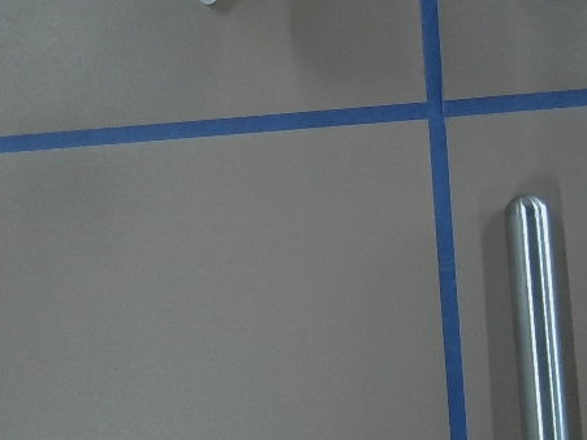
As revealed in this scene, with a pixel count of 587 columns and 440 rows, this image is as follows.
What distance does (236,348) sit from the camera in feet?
1.195

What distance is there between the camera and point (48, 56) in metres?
0.379

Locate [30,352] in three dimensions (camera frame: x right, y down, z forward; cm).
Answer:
(-15.9, 8.1, 38.0)

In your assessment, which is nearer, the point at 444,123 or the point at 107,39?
the point at 444,123

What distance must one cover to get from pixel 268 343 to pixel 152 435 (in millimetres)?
91

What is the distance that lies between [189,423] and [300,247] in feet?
0.411

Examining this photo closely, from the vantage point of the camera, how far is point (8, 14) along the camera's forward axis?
0.383 metres

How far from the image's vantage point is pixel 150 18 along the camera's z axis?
372 mm

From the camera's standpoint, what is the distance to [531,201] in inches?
13.00

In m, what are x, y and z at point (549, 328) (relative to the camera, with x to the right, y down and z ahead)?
(0.144, 0.061, 0.328)

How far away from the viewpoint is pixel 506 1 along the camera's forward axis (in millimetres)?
346

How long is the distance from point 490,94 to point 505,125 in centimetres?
2.0

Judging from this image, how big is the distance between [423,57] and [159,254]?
195 millimetres

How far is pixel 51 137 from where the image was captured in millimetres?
379

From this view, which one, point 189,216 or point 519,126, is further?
point 189,216

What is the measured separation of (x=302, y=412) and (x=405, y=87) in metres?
0.201

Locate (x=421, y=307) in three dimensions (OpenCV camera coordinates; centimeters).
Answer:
(7.5, 5.2, 35.1)

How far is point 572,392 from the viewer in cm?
34.0

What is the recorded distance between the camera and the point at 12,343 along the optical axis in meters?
0.381

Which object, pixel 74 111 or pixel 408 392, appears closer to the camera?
pixel 408 392

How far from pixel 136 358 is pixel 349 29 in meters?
0.234
